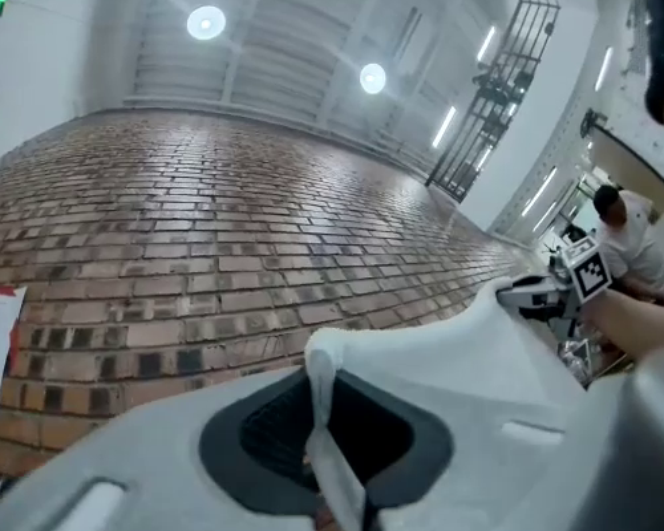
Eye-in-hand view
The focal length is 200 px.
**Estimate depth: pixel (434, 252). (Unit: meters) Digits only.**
1.111

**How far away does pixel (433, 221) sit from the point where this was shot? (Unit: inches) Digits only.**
65.6

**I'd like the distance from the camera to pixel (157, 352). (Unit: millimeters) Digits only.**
276

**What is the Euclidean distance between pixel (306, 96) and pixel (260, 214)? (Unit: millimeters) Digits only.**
4012

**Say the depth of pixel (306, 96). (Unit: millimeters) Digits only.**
3237

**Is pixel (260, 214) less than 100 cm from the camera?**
Yes

